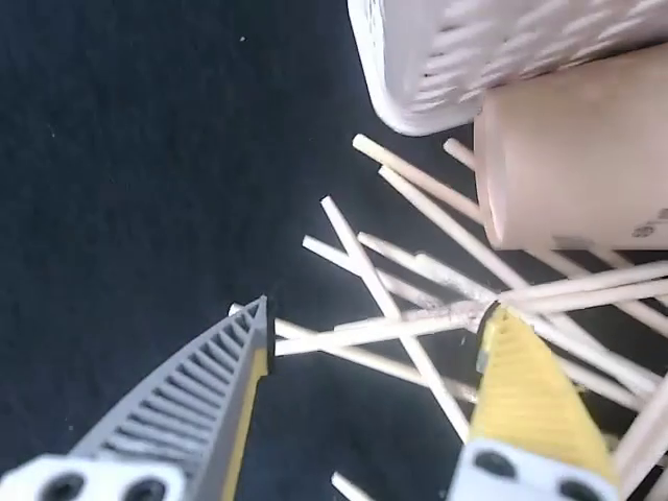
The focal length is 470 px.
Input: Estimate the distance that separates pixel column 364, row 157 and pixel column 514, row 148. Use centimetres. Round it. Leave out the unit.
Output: 7
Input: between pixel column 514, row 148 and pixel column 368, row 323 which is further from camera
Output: pixel column 368, row 323
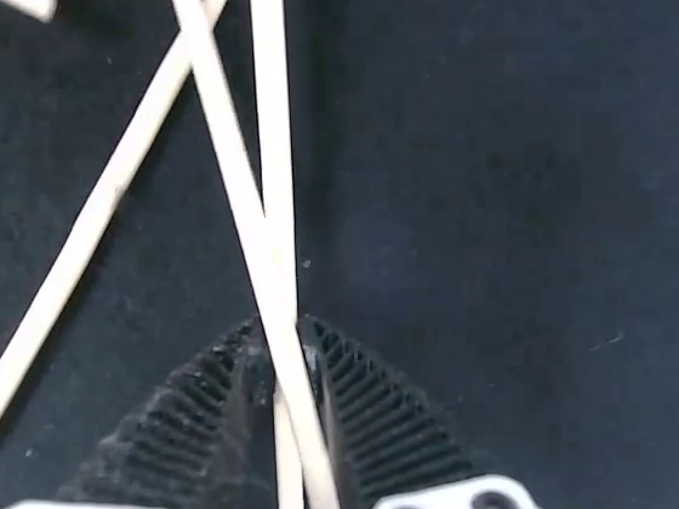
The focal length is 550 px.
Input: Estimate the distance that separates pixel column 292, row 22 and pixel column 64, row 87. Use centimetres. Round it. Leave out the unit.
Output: 5
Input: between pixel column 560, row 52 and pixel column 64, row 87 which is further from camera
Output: pixel column 560, row 52
